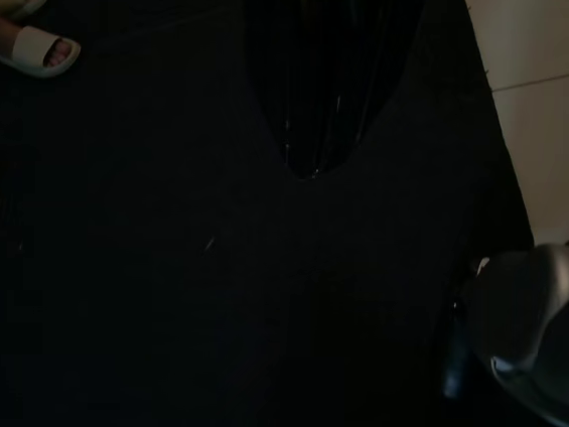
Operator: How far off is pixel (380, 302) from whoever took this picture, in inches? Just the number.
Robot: 22.9
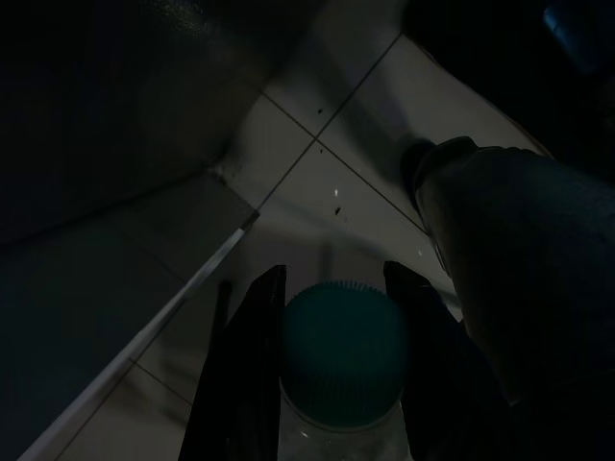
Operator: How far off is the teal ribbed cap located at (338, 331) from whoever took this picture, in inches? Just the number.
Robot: 3.2
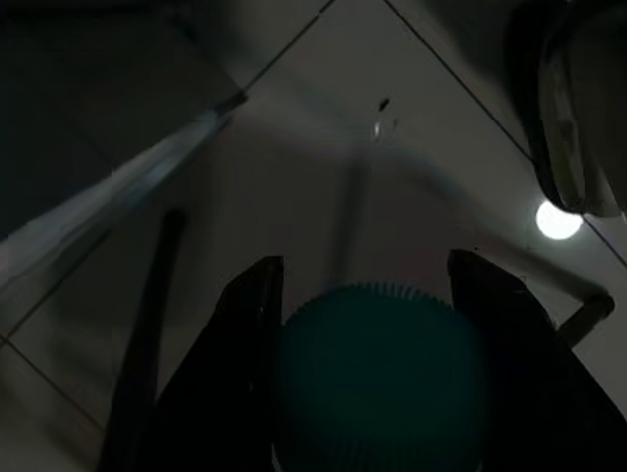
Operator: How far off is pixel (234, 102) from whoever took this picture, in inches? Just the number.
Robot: 23.9
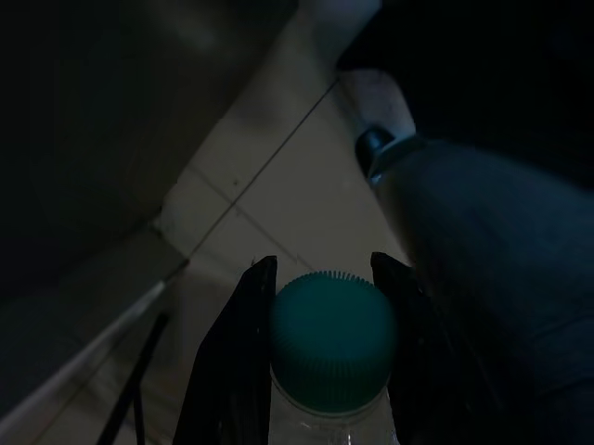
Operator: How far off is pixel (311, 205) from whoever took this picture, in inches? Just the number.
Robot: 26.7
